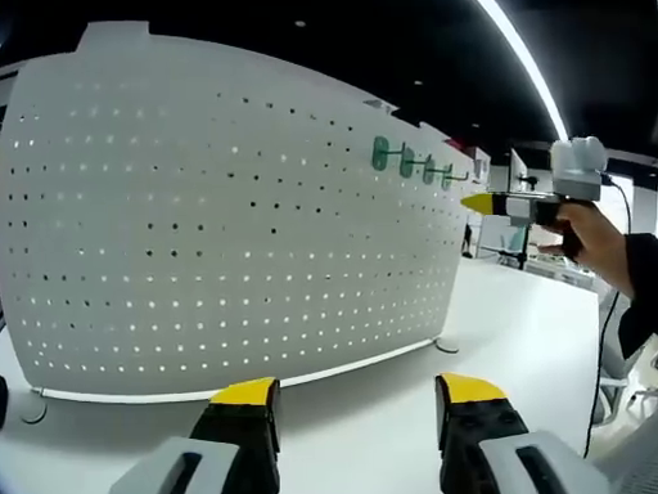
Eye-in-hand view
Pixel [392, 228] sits 14.6 inches from the camera.
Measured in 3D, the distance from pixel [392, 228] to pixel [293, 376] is 9.6 inches.
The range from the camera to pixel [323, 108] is 10.9 inches.
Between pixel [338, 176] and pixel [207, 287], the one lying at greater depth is pixel [338, 176].
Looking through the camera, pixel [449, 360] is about 16.7 inches away.
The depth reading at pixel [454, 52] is 83.7 inches.
